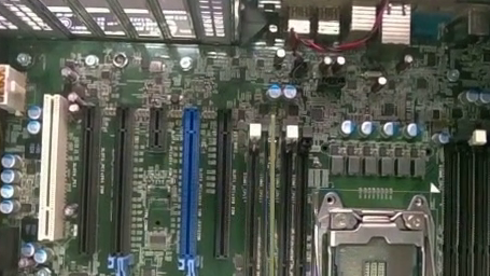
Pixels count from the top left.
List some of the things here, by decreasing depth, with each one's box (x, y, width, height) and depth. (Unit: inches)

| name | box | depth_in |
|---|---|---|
| black PCIe slot | [214, 109, 19, 150] | 10.3 |
| black RAM slot | [148, 108, 19, 45] | 10.2 |
| black PCIe slot | [112, 107, 22, 147] | 10.1 |
| black RAM slot | [78, 107, 22, 147] | 10.0 |
| white PCI slot | [38, 95, 30, 147] | 9.8 |

